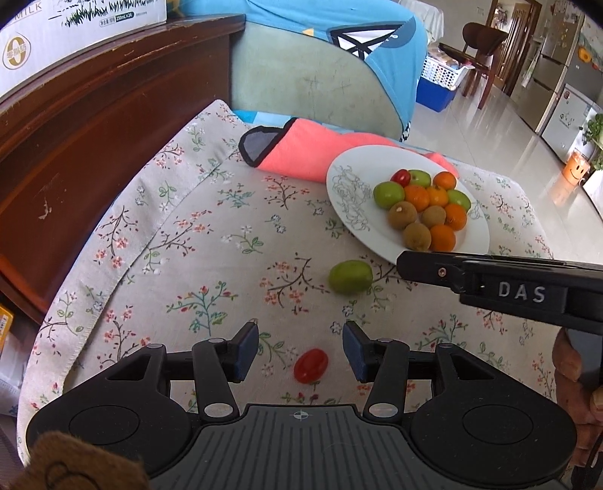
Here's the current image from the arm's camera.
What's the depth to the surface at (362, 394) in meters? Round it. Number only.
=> 0.18
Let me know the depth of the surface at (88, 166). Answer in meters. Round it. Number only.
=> 0.19
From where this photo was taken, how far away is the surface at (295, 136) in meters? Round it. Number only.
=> 0.32
